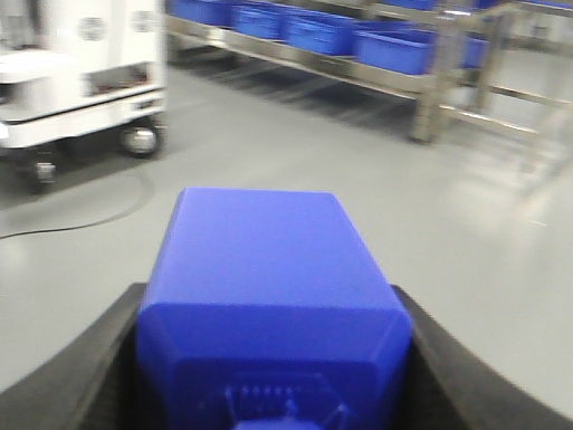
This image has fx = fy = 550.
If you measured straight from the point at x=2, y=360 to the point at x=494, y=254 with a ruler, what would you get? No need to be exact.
Approx. 1.58 meters
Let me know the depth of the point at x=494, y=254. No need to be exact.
Approx. 1.99 meters
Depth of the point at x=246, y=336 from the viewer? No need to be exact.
Approx. 0.09 meters
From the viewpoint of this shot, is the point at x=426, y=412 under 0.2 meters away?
Yes
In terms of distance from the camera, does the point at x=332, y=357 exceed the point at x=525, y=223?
No
